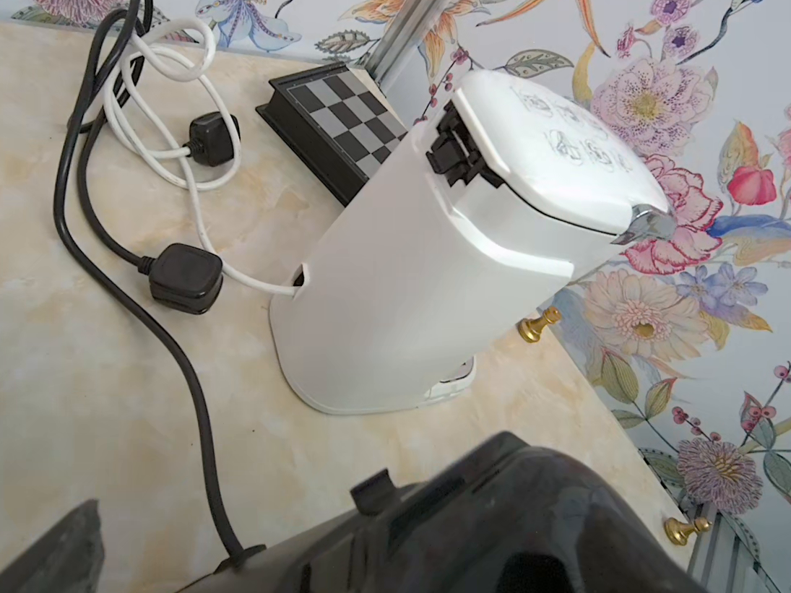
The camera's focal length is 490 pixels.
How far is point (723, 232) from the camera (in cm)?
55.2
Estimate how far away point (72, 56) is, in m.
0.44
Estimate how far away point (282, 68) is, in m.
0.62
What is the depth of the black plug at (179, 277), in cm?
31.9
